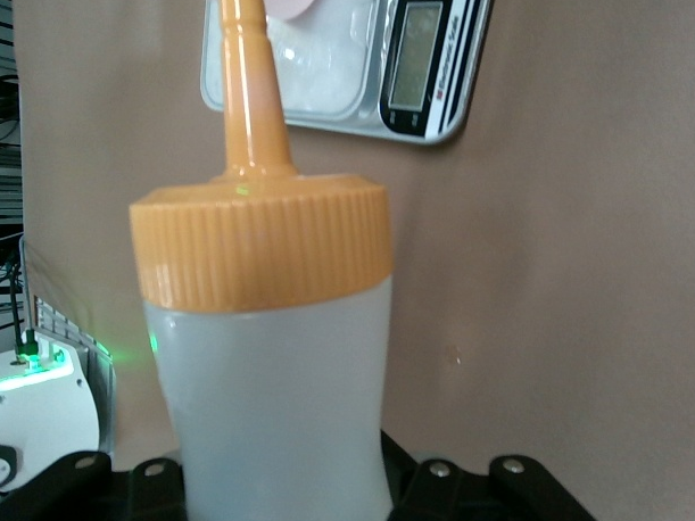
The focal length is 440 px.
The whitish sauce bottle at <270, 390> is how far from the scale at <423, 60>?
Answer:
Approximately 8.4 in.
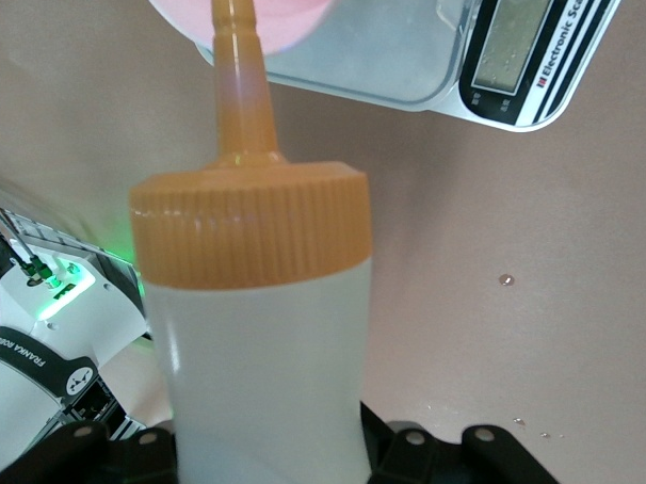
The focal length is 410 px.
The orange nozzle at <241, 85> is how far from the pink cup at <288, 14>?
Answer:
Approximately 1.9 in.
